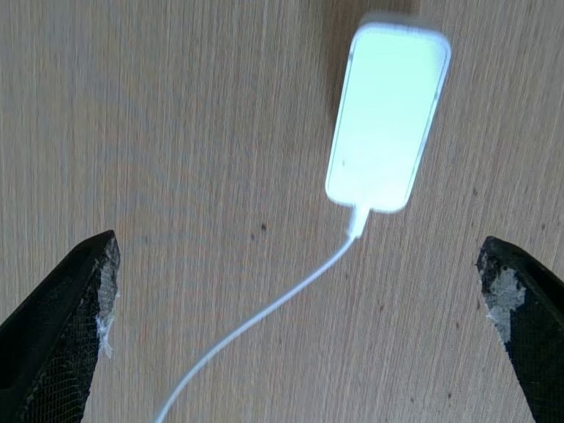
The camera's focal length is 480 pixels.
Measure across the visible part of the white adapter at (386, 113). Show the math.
Physical size ≈ 2.8 cm
Edge pixels: (341, 102), (429, 125)
Size in the image = √((429 − 341)² + (125 − 102)²) = 91 px
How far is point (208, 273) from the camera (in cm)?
22.1
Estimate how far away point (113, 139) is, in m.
0.212
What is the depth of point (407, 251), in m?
0.203
